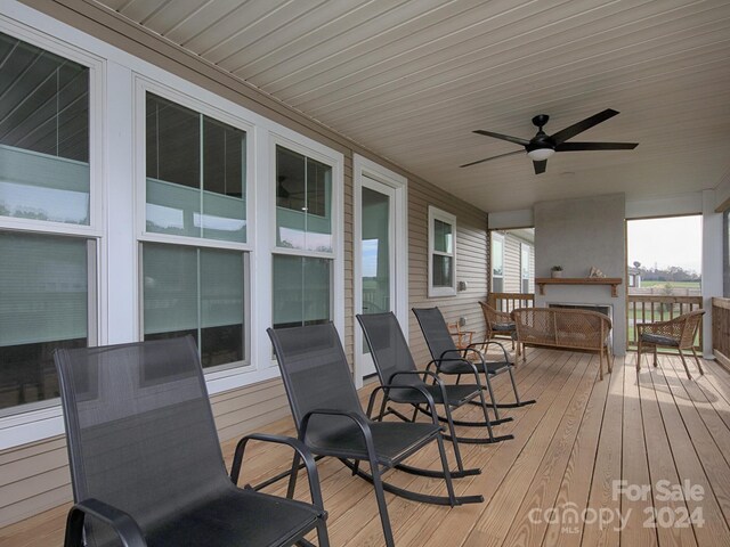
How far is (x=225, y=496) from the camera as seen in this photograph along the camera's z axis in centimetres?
152

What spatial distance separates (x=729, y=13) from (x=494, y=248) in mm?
6536

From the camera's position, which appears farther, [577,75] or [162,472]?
[577,75]

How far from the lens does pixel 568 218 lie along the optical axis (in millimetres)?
7199

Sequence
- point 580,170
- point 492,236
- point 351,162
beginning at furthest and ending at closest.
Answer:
point 492,236 → point 580,170 → point 351,162

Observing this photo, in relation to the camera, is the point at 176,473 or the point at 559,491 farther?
the point at 559,491

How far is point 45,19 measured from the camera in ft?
6.75

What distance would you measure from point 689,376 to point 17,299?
6505 millimetres

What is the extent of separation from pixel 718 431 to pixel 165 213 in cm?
446

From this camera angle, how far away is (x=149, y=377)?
1.51 m

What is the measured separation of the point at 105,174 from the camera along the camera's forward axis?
2289 millimetres

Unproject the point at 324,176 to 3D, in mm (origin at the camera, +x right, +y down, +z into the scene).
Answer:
(-415, -1000, 4078)

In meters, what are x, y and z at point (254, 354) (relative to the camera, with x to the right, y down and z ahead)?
(-0.89, 0.66, 3.21)

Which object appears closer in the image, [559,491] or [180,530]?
[180,530]

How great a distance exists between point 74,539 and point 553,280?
735 cm

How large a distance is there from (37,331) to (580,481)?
3.13 meters

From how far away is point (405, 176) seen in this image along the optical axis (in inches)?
216

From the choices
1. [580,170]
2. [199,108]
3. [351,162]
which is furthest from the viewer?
[580,170]

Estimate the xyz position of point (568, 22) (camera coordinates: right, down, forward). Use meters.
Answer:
(1.22, -1.51, 2.39)

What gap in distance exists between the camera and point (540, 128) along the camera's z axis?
144 inches

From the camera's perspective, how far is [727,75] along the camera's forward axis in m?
3.00

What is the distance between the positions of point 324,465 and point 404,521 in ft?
2.63

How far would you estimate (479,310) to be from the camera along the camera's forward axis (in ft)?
26.8
